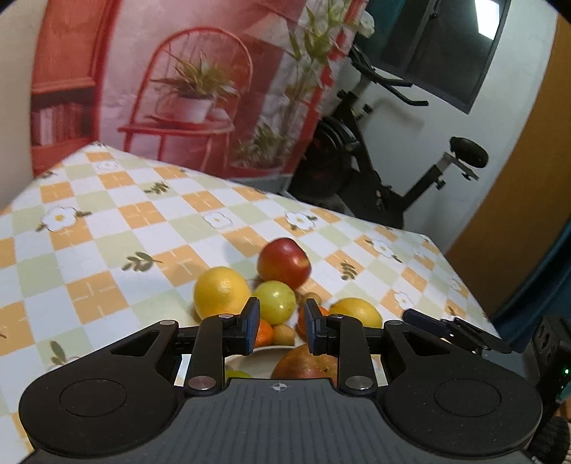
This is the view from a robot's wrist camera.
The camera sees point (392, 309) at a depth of 364 millimetres.
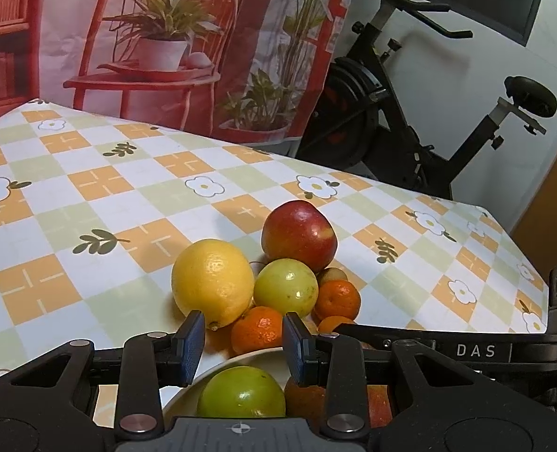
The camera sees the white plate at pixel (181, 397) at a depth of 159 millimetres.
